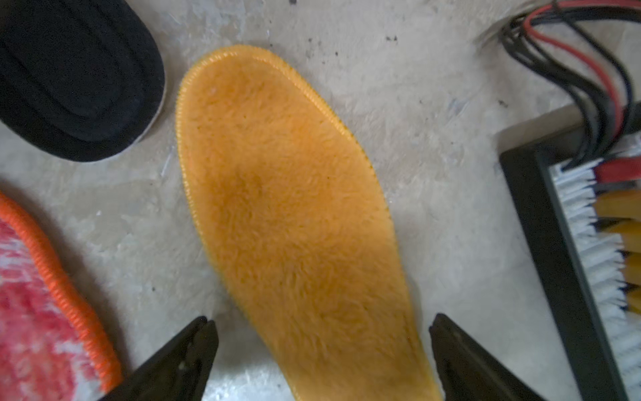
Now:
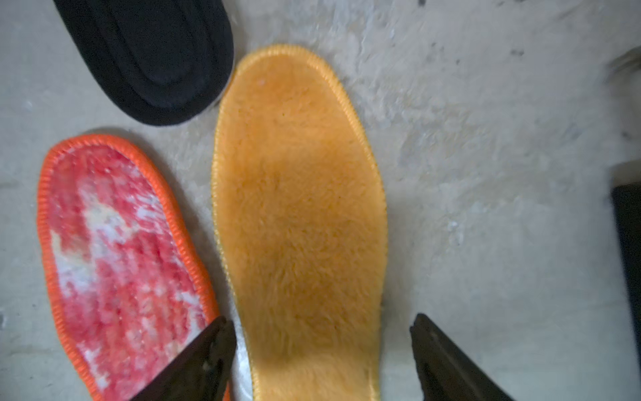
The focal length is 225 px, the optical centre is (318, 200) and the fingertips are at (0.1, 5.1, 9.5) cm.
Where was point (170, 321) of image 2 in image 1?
[53, 380]
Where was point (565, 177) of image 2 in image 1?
[455, 150]
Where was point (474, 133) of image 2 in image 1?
[363, 121]
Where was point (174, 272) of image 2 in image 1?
[51, 322]
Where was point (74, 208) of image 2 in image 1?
out of view
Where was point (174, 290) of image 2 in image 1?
[53, 342]
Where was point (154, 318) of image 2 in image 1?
[34, 380]
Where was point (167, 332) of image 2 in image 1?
[52, 393]
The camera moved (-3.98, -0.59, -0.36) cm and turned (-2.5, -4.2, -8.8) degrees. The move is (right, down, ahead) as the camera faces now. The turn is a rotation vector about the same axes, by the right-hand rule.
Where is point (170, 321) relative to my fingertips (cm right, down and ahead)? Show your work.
Same point in image 1: (53, 380)
Lens distortion: small
With the camera's turn undone = (53, 380) rotated by (2.5, 4.2, 8.8) degrees = (75, 315)
Shift in x = 75 - 170 = -95 px
Pixels from centre = 75 - 318 = -243 px
Depth = (focal length * move right - pixels from centre * move ahead) / shift = (225 * (-3.98) - (-243) * (-0.36)) / (-95) = (-895.5 - 87.48) / (-95) = -982.98 / (-95) = 10.3 cm
Right of the camera ≈ -6.8 cm
Down from the camera ≈ 5.2 cm
Offset = (right, down, depth) - fingertips = (-6.8, 5.2, 10.3) - (0.1, 5.1, 9.5) = (-6.9, 0.1, 0.8) cm
Would closing now pinch that exact spot? no
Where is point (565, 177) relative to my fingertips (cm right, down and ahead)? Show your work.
Same point in image 1: (455, 150)
Lens distortion: small
With the camera's turn undone = (455, 150) rotated by (2.5, 4.2, 8.8) degrees = (487, 161)
Shift in x = 487 - 565 = -78 px
Pixels from centre = 487 - 318 = 169 px
Depth = (focal length * move right - pixels from centre * move ahead) / shift = (225 * (-3.98) - 169 * (-0.36)) / (-78) = (-895.5 - (-60.84)) / (-78) = -834.66 / (-78) = 10.7 cm
Right of the camera = (x - centre x) * depth / focal length = (565 - 318) * 10.7 / 225 = 11.7 cm
Down from the camera = (y - centre y) * depth / focal length = (177 - 200) * 10.7 / 225 = -1.1 cm
Offset = (right, down, depth) - fingertips = (11.7, -1.1, 10.7) - (0.1, 5.1, 9.5) = (11.6, -6.2, 1.2) cm
Would closing now pinch that exact spot? no
